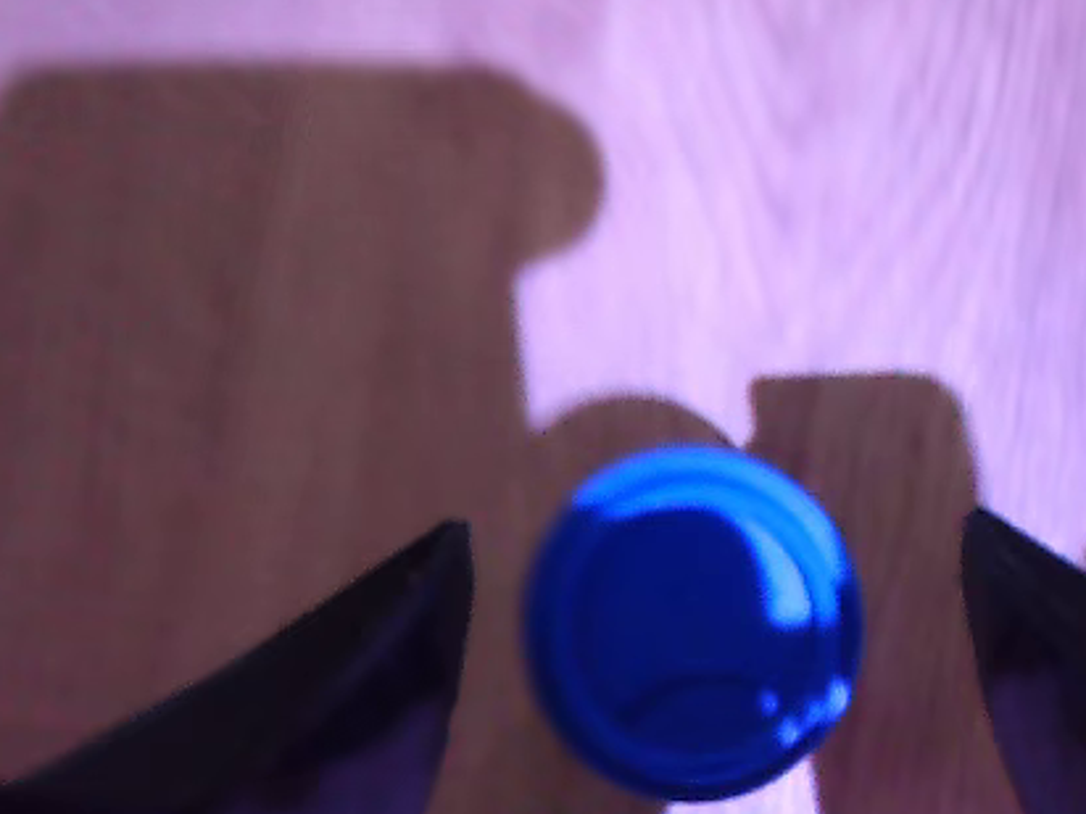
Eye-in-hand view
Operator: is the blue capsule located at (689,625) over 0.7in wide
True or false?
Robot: True.
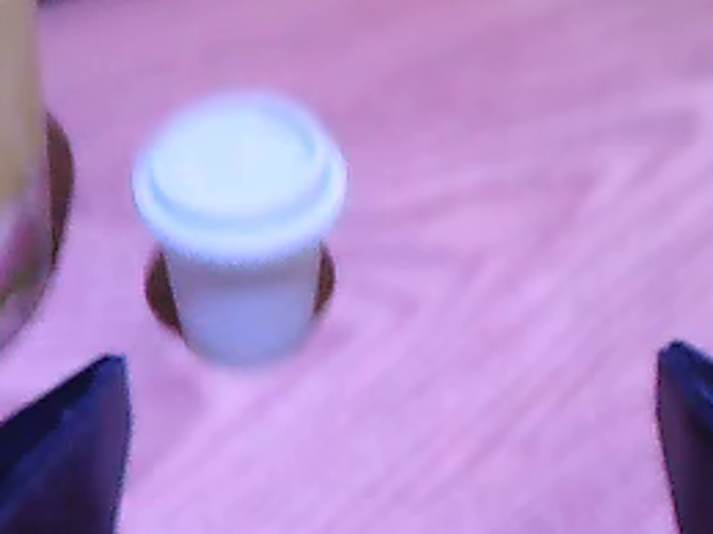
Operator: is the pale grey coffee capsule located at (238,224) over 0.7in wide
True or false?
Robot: True.
